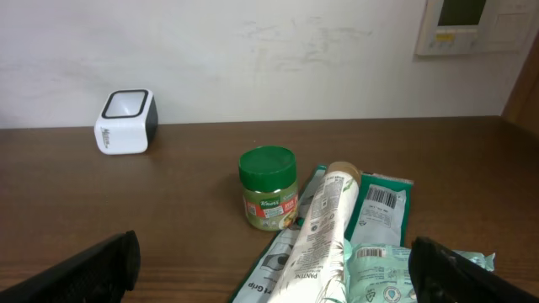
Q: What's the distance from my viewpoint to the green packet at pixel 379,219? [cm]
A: 32.6 cm
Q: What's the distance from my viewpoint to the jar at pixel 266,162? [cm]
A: 30.1 cm
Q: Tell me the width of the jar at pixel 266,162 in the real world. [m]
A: 0.059 m
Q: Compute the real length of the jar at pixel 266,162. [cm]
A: 9.7 cm
